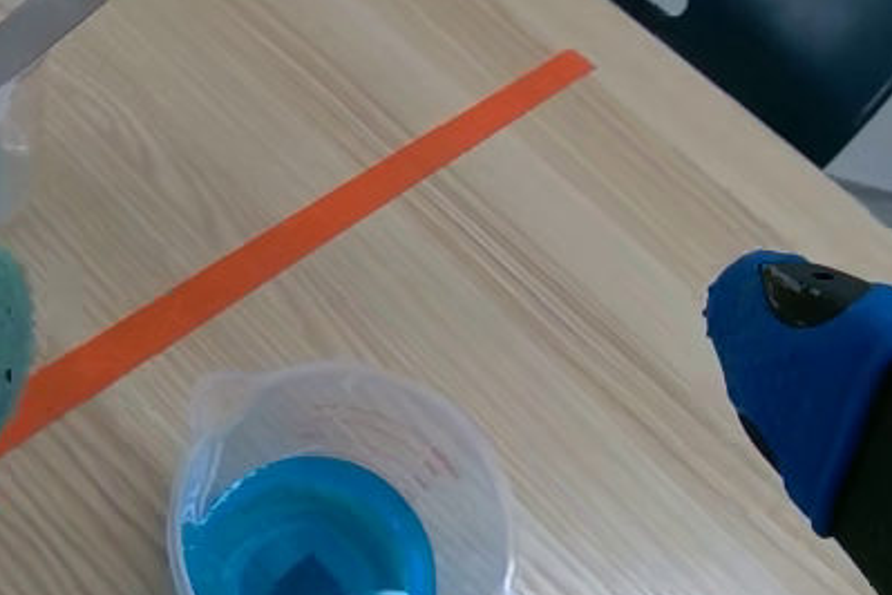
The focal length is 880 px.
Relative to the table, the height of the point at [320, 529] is 3 cm.
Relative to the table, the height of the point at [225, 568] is 3 cm.
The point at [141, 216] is 0 cm above the table.
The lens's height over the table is 32 cm.
